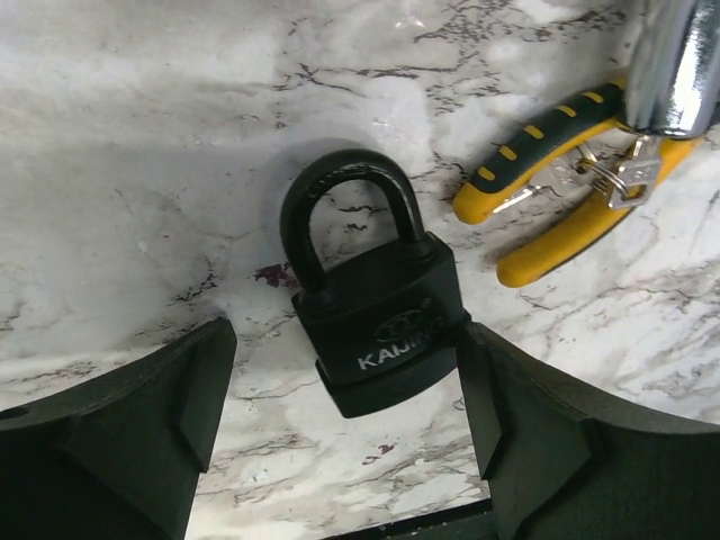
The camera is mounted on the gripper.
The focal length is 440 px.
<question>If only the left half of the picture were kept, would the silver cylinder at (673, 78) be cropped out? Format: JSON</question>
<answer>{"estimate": "yes"}</answer>
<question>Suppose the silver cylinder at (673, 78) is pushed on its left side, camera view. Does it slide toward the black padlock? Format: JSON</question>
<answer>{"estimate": "no"}</answer>
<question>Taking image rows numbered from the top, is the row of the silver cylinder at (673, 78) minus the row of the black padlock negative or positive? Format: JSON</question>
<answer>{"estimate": "negative"}</answer>
